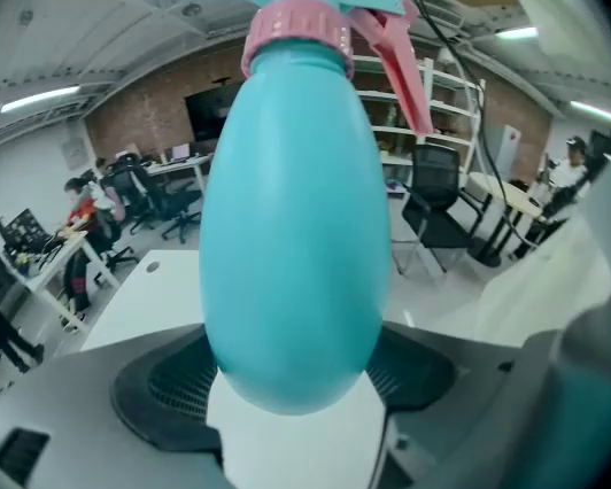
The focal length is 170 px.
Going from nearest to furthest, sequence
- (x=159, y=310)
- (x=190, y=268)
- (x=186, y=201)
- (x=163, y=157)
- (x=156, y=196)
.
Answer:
(x=159, y=310), (x=190, y=268), (x=156, y=196), (x=186, y=201), (x=163, y=157)

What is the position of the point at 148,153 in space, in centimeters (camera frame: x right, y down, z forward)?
(-312.8, -185.4, 242.7)

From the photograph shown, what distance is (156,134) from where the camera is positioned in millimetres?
2250

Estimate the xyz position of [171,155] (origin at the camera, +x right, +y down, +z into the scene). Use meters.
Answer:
(-2.438, -1.652, 2.429)

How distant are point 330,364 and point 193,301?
48.6cm

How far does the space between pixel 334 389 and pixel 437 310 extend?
157.8 centimetres

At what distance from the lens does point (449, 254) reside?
157.2cm

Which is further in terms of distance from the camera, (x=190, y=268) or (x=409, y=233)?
(x=409, y=233)

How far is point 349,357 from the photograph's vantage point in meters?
0.057

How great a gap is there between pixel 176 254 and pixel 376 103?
9.743ft

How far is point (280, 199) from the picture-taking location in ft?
0.134

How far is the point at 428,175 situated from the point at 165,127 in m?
4.024

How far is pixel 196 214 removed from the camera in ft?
7.307

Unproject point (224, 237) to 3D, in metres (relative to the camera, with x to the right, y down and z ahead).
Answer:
(-0.023, -0.002, 0.045)

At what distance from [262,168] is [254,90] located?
0.095 ft

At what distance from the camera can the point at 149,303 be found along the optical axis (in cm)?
38.4

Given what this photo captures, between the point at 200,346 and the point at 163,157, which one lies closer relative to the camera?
the point at 200,346

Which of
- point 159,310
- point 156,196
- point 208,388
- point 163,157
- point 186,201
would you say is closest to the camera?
point 208,388

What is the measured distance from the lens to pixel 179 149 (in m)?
2.336

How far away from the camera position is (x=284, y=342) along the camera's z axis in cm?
4.8

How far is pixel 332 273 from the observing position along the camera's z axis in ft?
0.151

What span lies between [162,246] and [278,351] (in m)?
2.582
